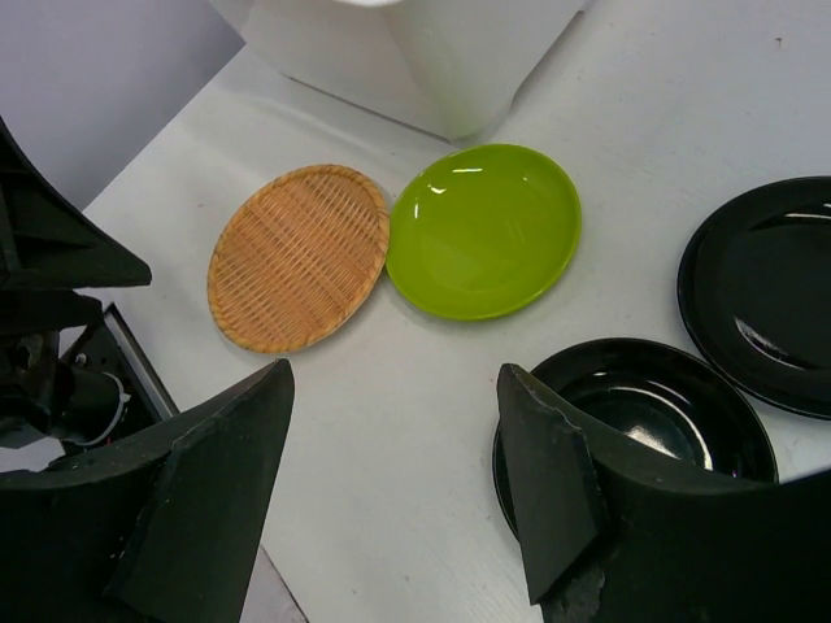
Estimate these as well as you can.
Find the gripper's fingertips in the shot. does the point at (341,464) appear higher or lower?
The point at (341,464) is lower in the shot.
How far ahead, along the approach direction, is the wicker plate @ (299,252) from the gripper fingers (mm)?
245 mm more.
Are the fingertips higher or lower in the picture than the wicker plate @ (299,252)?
In the picture, the fingertips appear lower than the wicker plate @ (299,252).
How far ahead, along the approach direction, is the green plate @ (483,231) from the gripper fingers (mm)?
219 mm more.
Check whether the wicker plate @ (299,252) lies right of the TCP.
no
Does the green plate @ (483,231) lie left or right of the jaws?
It's right for the green plate @ (483,231).
